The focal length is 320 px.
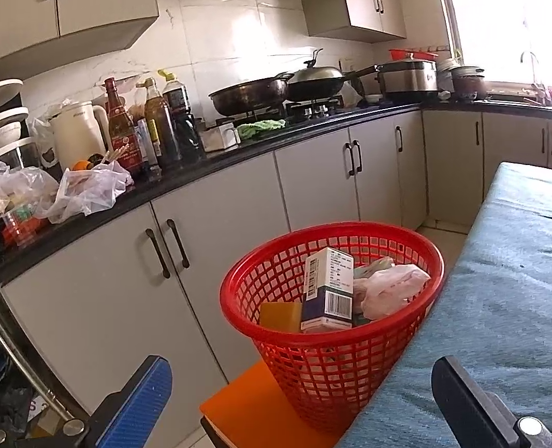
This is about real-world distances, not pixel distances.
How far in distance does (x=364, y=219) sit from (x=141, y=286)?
93.3 cm

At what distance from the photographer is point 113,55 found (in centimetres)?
97.8

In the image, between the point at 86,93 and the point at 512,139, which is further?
the point at 512,139

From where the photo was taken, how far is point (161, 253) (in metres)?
0.71

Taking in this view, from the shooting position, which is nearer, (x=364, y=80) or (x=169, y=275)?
(x=169, y=275)

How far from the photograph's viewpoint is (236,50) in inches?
53.82

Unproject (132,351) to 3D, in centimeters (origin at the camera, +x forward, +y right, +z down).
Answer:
(67.1, -35.5, 29.5)

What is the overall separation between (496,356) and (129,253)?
681mm

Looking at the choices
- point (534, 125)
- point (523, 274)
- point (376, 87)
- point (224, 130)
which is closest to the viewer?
point (523, 274)

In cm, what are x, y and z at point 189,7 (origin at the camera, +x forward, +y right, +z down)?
(114.1, -40.0, -97.8)

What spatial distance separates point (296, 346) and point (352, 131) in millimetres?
1088

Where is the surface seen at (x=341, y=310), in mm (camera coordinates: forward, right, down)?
(273, 59, 77)

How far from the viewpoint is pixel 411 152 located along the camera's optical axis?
153.6 centimetres

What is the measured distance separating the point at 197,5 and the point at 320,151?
927 mm

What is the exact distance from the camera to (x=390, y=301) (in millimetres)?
231

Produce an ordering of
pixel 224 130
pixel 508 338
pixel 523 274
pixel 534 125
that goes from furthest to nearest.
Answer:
pixel 534 125 > pixel 224 130 > pixel 523 274 > pixel 508 338

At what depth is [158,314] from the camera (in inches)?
28.14

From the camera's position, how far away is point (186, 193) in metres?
0.73

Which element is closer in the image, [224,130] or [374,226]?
[374,226]

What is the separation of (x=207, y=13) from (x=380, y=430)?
5.174ft

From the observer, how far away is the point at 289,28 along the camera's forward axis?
61.34 inches

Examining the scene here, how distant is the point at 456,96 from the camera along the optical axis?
1.63 m

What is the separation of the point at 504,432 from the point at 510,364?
0.13 metres
